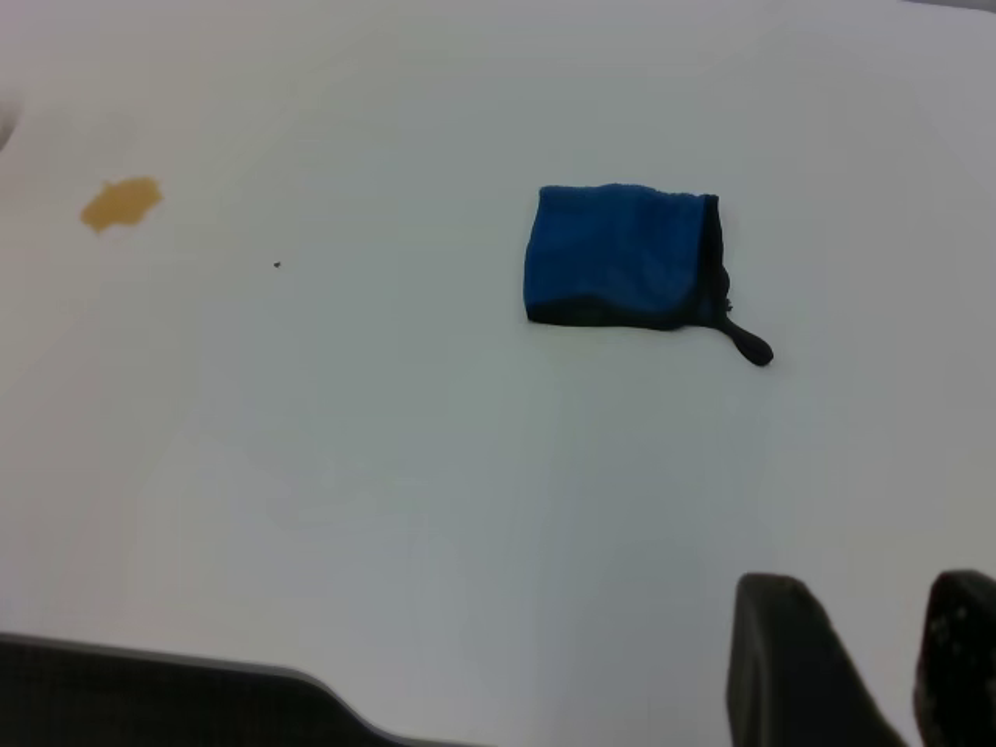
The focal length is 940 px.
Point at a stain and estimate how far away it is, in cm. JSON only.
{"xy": [126, 201], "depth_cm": 62.3}
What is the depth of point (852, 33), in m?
0.73
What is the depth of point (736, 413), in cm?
54.6
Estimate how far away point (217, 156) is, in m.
0.65
